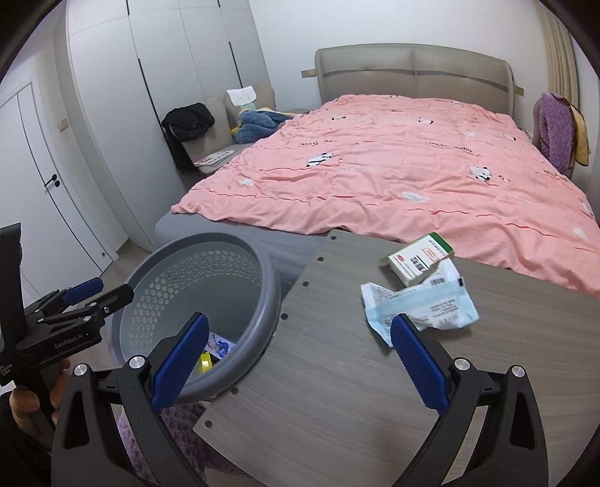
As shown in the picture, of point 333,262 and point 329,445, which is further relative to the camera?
point 333,262

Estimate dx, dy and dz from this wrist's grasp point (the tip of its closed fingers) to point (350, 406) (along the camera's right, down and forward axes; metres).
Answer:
(0.042, 0.096, 0.031)

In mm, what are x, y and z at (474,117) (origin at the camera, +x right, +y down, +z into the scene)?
(1227, -949, 1067)

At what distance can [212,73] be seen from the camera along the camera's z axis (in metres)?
1.484

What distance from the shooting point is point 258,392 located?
184 millimetres

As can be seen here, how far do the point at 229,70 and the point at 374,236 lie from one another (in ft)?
7.274

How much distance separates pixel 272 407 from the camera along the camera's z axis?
172mm

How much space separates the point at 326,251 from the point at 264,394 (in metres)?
0.192

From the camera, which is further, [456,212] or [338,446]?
[456,212]

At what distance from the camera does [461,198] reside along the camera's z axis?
477 mm

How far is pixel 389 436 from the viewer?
0.131 metres

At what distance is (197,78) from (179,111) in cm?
44.8

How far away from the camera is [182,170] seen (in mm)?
1526

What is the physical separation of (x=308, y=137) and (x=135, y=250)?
1.696 metres

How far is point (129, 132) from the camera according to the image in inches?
42.50

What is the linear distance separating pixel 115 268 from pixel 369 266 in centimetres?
211.5

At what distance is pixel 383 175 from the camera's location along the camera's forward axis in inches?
23.39

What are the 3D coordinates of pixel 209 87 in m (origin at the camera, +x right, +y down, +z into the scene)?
(-0.797, -1.426, 1.514)

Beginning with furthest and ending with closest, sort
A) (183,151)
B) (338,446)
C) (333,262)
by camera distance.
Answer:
(183,151) > (333,262) > (338,446)

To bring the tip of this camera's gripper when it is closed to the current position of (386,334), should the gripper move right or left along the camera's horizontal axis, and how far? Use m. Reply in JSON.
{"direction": "right", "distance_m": 0.079}

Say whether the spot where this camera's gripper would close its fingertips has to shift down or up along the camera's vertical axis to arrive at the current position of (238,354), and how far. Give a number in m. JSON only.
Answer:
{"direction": "down", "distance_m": 0.059}

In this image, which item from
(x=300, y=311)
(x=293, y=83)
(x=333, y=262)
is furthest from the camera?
(x=293, y=83)

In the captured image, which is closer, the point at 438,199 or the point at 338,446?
the point at 338,446

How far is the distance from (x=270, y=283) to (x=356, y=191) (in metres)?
0.407

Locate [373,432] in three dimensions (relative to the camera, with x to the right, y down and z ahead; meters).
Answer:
(0.060, 0.149, 0.138)

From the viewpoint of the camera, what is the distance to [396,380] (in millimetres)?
167

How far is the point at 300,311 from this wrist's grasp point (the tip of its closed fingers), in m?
0.118
